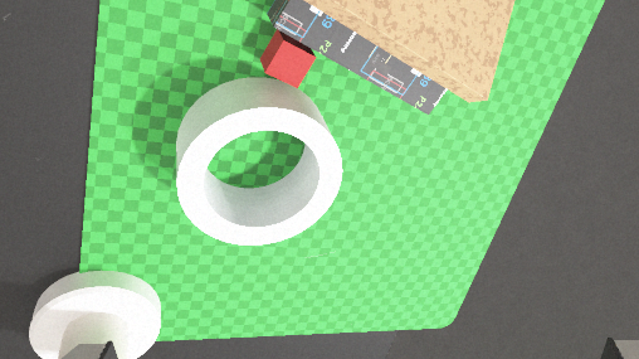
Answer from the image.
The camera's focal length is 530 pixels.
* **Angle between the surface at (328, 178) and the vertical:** 90°
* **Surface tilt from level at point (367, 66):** 0°
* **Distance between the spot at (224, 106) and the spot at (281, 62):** 0.045m
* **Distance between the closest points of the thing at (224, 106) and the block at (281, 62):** 0.007m
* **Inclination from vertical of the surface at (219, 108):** 0°
